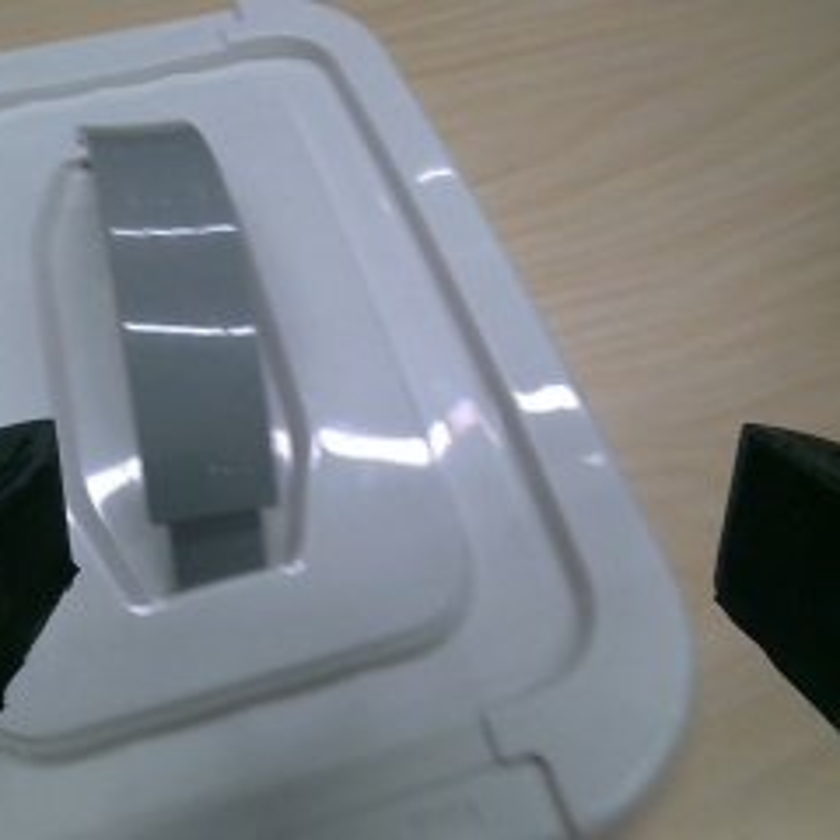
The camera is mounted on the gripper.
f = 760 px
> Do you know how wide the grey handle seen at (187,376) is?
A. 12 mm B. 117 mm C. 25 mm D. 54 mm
C. 25 mm
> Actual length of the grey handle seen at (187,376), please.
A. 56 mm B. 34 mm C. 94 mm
C. 94 mm
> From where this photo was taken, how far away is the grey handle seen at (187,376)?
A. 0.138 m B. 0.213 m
A. 0.138 m
